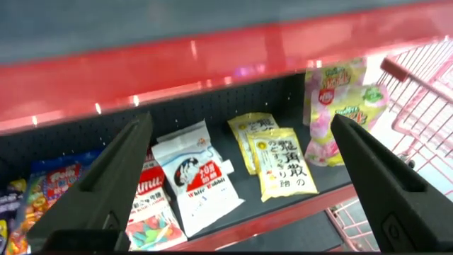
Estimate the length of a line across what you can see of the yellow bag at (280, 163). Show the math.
Real size ≈ 11.9 cm
Edge pixels: (257, 169), (303, 158)
Apparent size = √((303 − 257)² + (169 − 158)²) = 47 px
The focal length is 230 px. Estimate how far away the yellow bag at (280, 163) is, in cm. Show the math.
Distance from the camera = focal length × real size ÷ apparent size = 230 × 11.9 ÷ 47 = 58.2 cm
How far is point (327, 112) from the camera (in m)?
0.496
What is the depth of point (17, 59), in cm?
15.4
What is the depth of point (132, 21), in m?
0.189
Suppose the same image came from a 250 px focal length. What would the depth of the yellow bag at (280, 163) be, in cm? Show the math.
Distance from the camera = focal length × real size ÷ apparent size = 250 × 11.9 ÷ 47 = 63.3 cm
